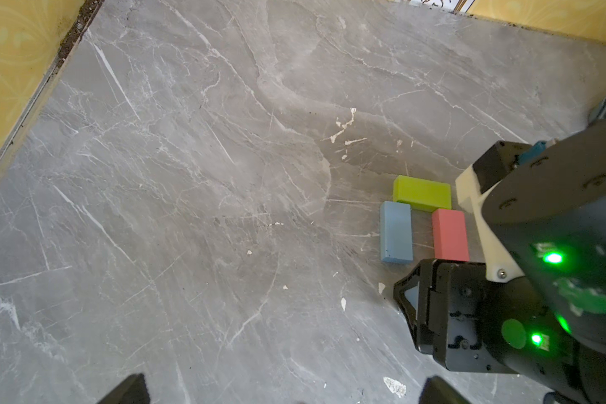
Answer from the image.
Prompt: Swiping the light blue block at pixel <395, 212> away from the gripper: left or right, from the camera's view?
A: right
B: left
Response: A

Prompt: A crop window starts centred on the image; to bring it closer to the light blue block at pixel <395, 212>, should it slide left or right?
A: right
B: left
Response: A

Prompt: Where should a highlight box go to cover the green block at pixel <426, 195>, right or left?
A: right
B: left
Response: A

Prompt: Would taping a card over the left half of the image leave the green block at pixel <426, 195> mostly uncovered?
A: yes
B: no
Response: A

